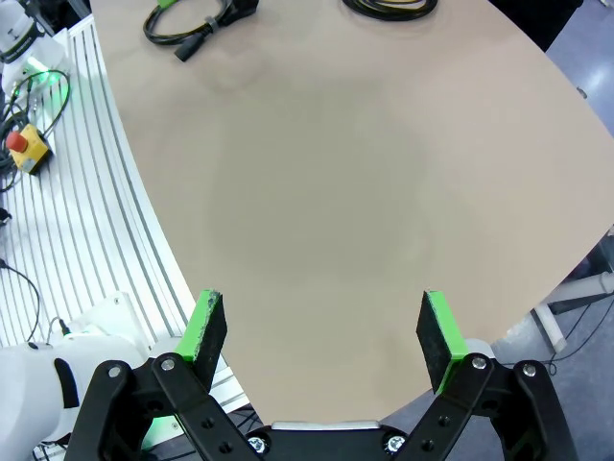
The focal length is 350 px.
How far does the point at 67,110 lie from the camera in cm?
60.9

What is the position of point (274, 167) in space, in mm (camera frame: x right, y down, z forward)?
(-37, -78, 373)

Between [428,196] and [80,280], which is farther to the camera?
[80,280]

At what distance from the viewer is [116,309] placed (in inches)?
19.00

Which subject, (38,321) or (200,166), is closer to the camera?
(200,166)

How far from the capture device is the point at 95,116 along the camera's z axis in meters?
0.593

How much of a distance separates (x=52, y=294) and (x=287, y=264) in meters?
0.488

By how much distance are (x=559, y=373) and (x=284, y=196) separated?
4.437 feet

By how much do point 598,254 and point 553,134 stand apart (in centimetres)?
70.7

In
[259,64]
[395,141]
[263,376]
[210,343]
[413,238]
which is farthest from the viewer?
[259,64]

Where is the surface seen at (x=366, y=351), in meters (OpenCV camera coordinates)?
(0.057, 0.110, 0.323)

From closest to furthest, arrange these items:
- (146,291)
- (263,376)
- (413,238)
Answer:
(263,376), (413,238), (146,291)

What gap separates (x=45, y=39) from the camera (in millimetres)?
577

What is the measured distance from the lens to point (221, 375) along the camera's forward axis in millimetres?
468

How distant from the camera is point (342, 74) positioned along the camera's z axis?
0.396 meters

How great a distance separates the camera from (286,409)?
315 mm

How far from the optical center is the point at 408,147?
1.206 feet

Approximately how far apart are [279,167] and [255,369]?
214 millimetres

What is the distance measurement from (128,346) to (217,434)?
0.475 metres

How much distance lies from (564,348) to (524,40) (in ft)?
3.955

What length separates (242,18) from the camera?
17.13 inches

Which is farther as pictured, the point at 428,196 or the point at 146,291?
the point at 146,291

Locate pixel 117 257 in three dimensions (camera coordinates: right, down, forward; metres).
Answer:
(-0.318, 0.031, 0.516)
